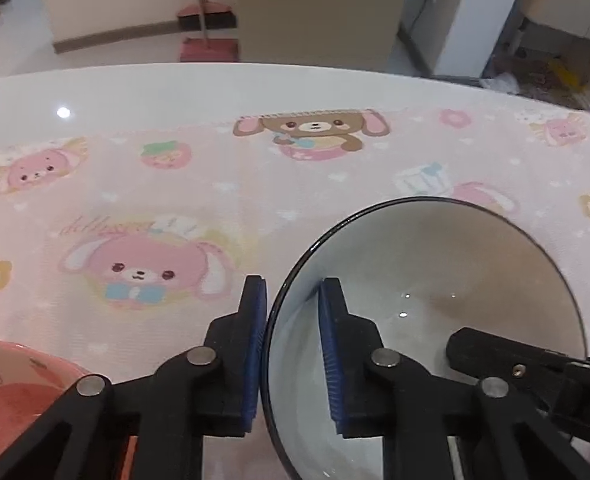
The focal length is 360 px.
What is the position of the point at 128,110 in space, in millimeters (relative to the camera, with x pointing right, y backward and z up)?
(-113, -216, 85)

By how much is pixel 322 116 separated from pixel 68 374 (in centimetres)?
20.1

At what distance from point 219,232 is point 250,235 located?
0.053 ft

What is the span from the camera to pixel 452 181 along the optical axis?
208 mm

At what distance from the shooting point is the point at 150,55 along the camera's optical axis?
1302mm

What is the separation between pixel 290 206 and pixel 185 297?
7.2cm

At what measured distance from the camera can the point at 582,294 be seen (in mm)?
177

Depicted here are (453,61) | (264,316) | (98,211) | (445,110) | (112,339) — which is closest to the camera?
(264,316)

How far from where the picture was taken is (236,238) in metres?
0.181

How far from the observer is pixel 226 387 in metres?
0.077

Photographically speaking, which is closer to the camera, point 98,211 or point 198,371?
point 198,371

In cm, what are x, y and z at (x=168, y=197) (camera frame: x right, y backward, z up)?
(-6.9, -18.9, 2.2)

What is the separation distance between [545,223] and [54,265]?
297 mm

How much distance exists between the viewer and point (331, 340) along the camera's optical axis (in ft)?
0.302

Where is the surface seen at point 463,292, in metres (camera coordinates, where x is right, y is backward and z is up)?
(0.071, -0.142, -0.024)

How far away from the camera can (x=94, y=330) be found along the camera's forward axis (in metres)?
0.152

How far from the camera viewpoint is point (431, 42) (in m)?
1.224

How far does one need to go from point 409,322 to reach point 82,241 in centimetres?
16.8

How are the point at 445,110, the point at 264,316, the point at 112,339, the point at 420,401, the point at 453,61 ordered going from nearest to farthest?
1. the point at 420,401
2. the point at 264,316
3. the point at 112,339
4. the point at 445,110
5. the point at 453,61

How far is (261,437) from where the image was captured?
139mm

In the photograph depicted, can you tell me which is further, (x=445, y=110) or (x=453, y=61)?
(x=453, y=61)

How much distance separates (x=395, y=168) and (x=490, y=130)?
0.095 m

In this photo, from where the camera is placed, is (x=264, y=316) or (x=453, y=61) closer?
(x=264, y=316)
